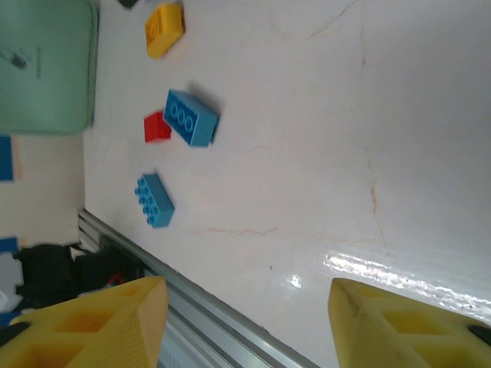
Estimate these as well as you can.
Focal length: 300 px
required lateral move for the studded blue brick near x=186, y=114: Left
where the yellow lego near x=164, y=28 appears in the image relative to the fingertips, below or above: Above
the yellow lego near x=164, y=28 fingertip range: 0.294 m
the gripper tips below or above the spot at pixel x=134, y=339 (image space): Above
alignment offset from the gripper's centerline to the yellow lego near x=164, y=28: Left: 0.085 m, up: 0.077 m
